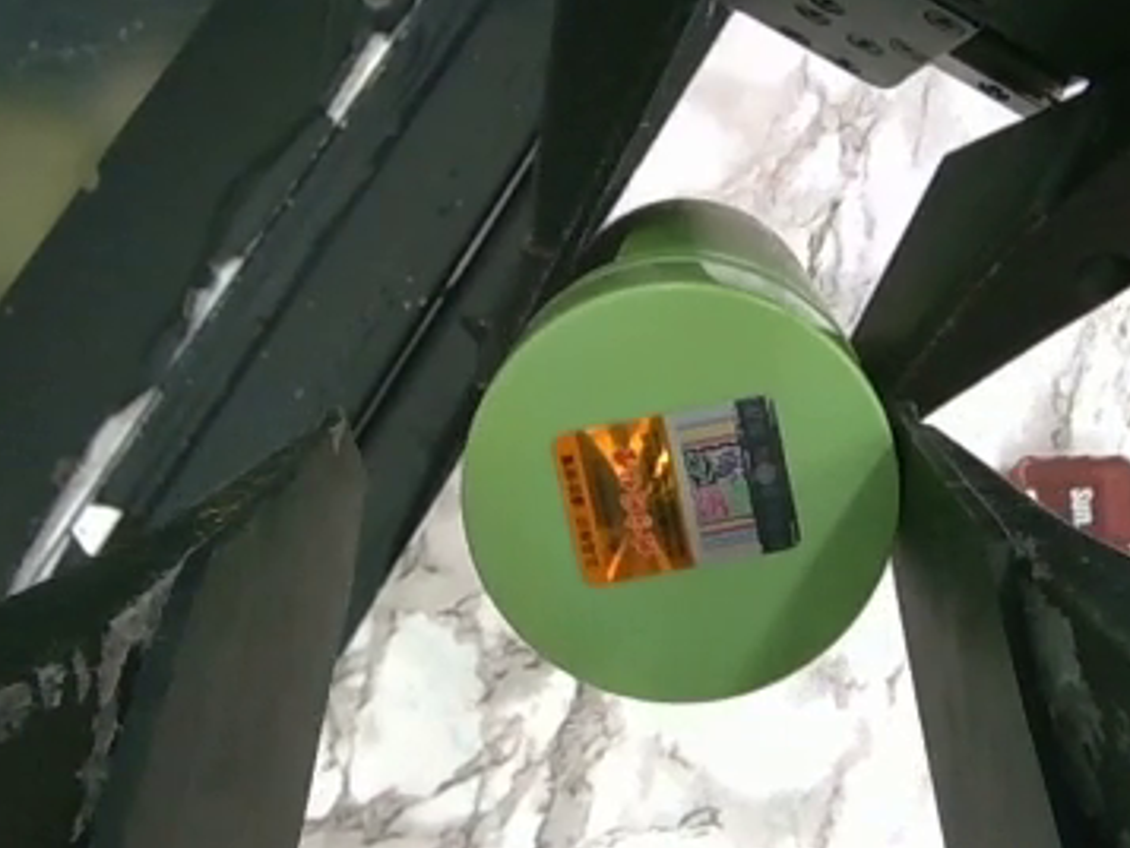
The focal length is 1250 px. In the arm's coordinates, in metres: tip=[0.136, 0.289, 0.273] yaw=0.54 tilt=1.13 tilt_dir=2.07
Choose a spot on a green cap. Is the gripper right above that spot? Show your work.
Green cap: pixel (675, 498)
Spot straight below the gripper: (616, 461)
Error right in the image ≈ 0.006 m
Error up in the image ≈ -0.005 m
Image right, in the arm's axes = (cos(yaw), sin(yaw)) = (cos(0.54), sin(0.54)) = (0.858, 0.514)
Image up, in the arm's axes = (-sin(yaw), cos(yaw)) = (-0.514, 0.858)
Move = error right × image right + error up × image up = 0.006 × (0.858, 0.514) + (-0.005) × (-0.514, 0.858) = (0.008, -0.001) m
Target = tip + move = (0.136, 0.289) + (0.008, -0.001) = (0.144, 0.288) m
Distance to move = √(0.008² + (-0.001)²) = 0.008 m
Lined up (within 0.02 m)? 0.008 < 0.02, so yes
